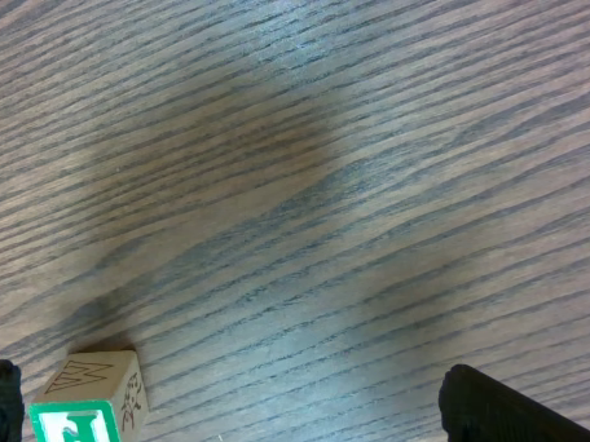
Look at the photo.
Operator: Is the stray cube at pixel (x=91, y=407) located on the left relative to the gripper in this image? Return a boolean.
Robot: true
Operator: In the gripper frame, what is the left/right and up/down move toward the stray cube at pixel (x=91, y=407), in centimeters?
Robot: left 5.0 centimeters, down 4.1 centimeters
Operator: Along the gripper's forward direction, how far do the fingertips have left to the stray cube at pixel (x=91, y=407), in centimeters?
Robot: 3.1 centimeters
